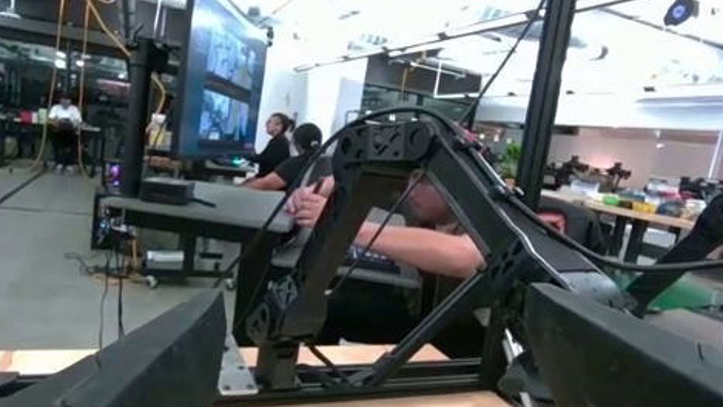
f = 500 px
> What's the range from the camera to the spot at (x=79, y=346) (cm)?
248.1 cm
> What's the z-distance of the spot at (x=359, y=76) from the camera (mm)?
5783 mm
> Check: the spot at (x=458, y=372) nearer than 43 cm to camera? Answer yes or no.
no
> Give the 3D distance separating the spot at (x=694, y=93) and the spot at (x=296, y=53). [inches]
170.5 in
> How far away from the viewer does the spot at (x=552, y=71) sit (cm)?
77.0 cm
